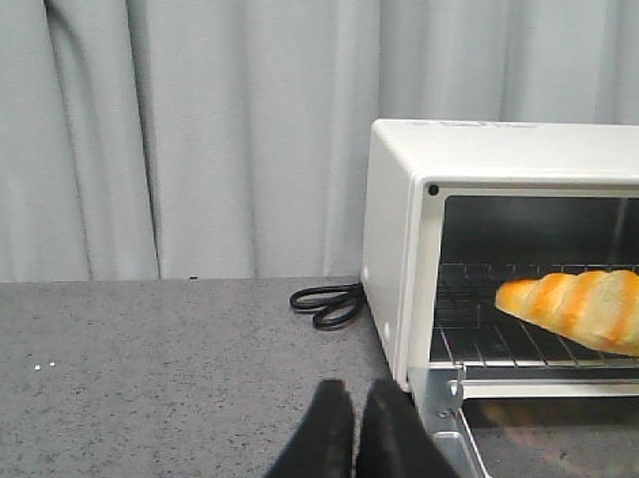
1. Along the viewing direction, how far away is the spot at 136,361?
59.7 cm
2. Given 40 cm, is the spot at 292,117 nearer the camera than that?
No
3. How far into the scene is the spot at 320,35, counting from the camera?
69.6 cm
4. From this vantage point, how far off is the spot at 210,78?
68.9 cm
